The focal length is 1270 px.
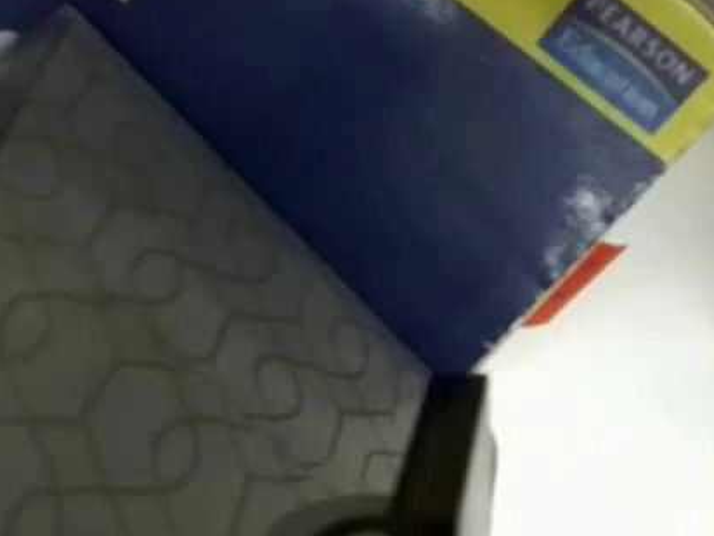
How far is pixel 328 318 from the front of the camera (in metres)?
0.22

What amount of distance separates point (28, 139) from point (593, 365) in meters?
0.15

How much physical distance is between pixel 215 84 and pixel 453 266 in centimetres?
5.1

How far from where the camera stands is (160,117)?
21.3cm

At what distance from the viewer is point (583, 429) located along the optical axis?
30.1 centimetres

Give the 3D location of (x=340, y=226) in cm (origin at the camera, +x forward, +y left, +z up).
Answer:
(22.8, 0.2, 0.7)

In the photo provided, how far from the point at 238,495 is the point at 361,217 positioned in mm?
71

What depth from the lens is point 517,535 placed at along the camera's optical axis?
1.061 ft

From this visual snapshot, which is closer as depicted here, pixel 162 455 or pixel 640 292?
pixel 162 455

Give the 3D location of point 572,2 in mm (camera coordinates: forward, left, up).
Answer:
(201, -34, 43)

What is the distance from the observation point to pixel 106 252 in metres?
0.18

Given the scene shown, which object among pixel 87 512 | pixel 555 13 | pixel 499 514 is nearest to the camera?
pixel 87 512

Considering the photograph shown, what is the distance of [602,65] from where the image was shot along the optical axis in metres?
0.20

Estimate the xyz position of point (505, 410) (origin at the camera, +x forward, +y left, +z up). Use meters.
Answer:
(0.300, -0.035, -0.034)

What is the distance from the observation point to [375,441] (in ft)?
0.67

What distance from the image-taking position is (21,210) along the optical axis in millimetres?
169

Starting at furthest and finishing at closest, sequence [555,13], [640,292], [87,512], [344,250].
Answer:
[640,292] > [344,250] > [555,13] > [87,512]

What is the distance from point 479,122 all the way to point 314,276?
0.04m

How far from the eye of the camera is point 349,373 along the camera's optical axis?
0.21m

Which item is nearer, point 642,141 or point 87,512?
point 87,512

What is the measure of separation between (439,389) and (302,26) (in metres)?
0.08

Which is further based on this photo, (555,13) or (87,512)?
(555,13)

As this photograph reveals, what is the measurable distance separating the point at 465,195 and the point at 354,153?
0.066ft
